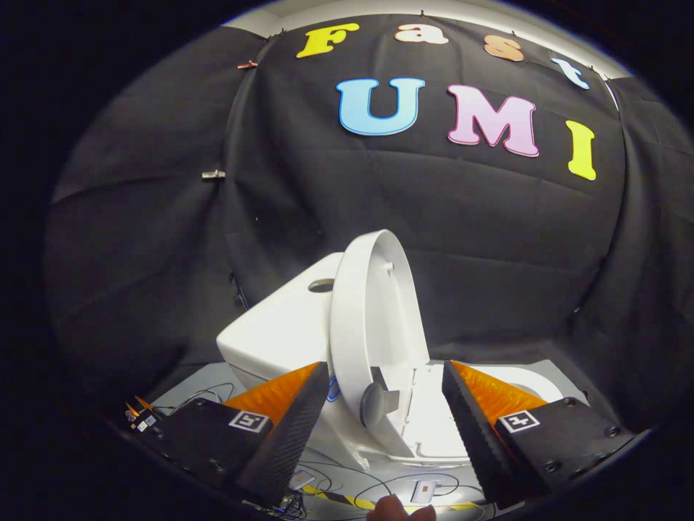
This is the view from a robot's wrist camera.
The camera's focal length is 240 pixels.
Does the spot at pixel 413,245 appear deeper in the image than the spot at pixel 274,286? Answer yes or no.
No
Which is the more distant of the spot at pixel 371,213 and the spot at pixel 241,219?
The spot at pixel 241,219
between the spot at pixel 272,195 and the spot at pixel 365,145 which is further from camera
The spot at pixel 272,195
